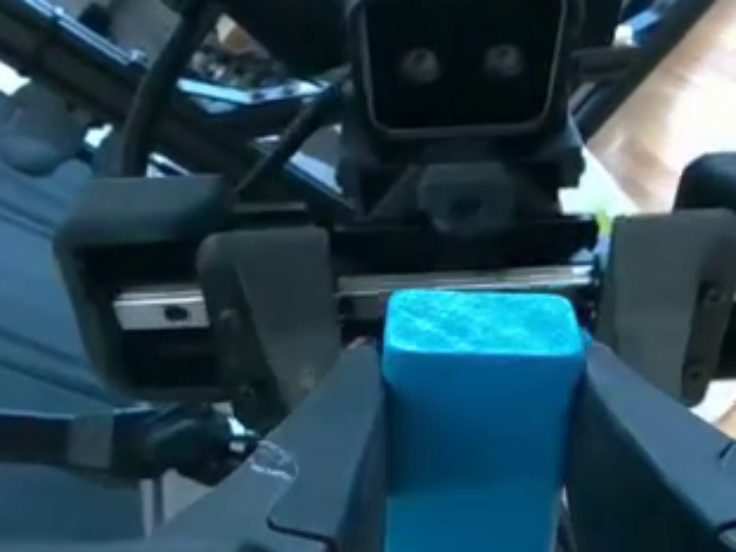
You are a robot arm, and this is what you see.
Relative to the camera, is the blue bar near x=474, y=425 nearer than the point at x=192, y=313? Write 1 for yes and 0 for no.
1
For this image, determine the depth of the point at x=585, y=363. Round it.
Relative to the camera, the point at x=585, y=363 sits at a depth of 10 centimetres.
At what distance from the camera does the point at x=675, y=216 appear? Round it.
Measured from the camera, the point at x=675, y=216 is 16 centimetres away.
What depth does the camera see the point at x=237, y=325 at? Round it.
Relative to the camera, the point at x=237, y=325 sits at a depth of 17 centimetres.
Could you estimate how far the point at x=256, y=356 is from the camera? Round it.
The estimated depth of the point at x=256, y=356 from the camera is 18 centimetres.
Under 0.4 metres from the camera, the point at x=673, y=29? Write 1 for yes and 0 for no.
0
